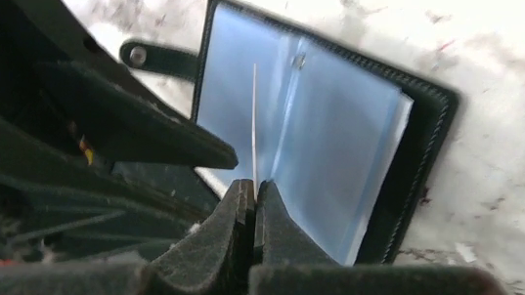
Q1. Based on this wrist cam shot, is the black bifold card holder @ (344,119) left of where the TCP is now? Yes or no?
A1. no

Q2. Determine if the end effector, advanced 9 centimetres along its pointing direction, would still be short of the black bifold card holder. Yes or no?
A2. no

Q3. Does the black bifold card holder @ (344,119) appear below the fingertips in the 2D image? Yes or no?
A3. no

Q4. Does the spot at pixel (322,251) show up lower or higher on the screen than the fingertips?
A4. lower

